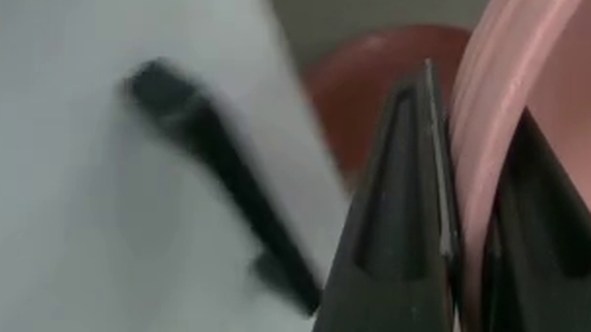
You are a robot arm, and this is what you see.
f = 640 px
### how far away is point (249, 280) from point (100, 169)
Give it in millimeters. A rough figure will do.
86mm

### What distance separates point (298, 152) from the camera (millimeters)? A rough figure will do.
235mm

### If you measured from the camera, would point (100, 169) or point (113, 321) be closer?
point (100, 169)

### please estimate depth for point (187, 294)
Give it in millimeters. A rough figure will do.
229mm

